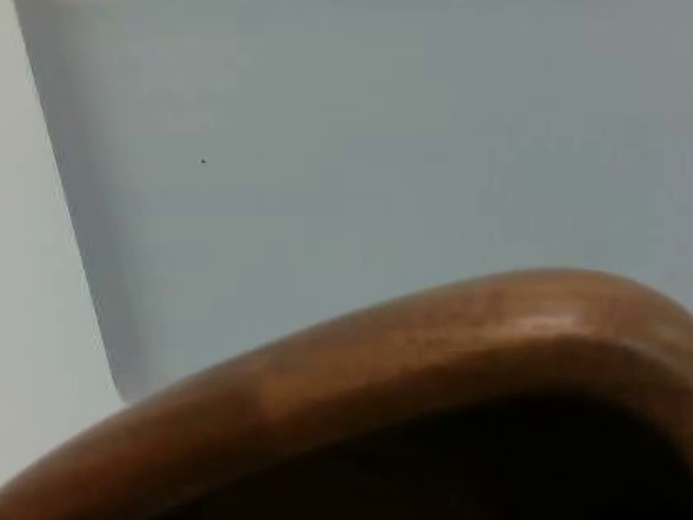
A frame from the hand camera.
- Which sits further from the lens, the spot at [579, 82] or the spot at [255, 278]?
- the spot at [255, 278]
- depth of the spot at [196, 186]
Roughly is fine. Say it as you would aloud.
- sixty centimetres
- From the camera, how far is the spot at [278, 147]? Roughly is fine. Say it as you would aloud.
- fifty-eight centimetres
